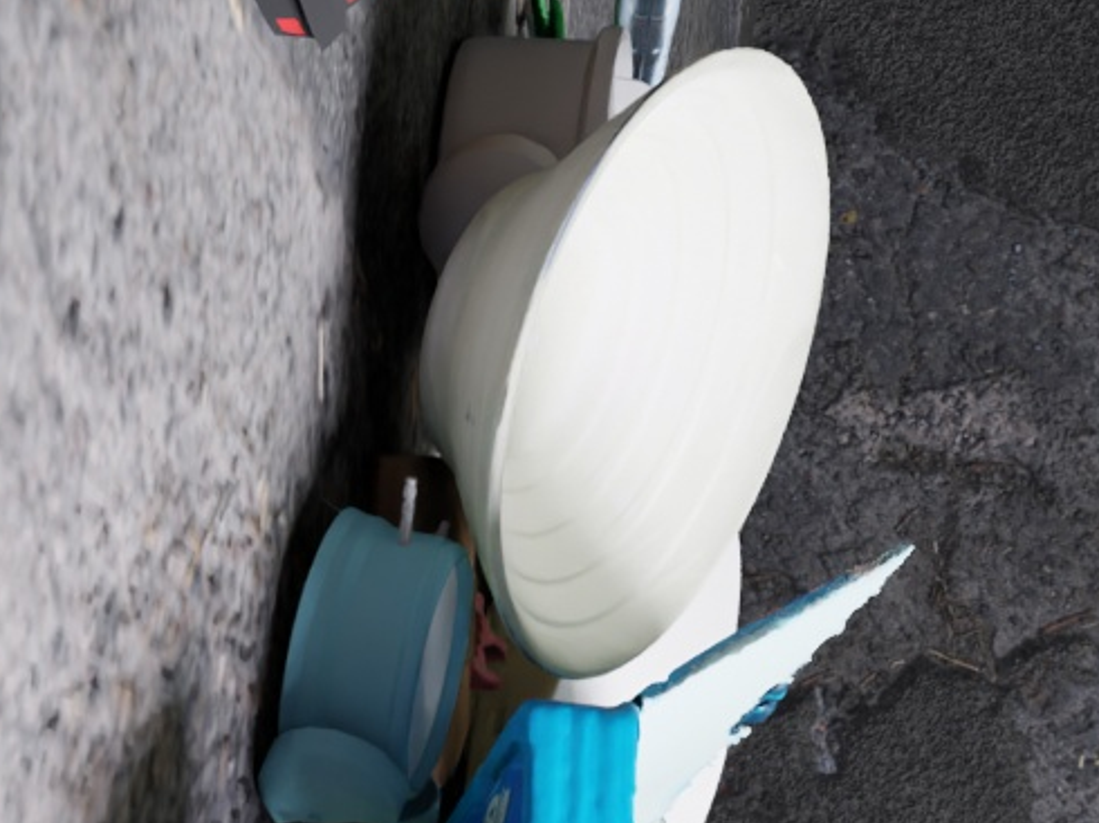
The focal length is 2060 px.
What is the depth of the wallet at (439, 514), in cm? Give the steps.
Opposite edges: (382, 454), (454, 774)
Real size ≈ 9.9 cm
Apparent size = sqrt((454 - 382)^2 + (774 - 454)^2) = 328 px
Distance = focal length * real size / apparent size = 2060 * 9.9 / 328 = 62.2 cm
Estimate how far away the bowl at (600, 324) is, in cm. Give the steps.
Opposite edges: (766, 50), (540, 666)
Real size ≈ 18.3 cm
Apparent size = sqrt((766 - 540)^2 + (666 - 50)^2) = 656 px
Distance = focal length * real size / apparent size = 2060 * 18.3 / 656 = 57.5 cm
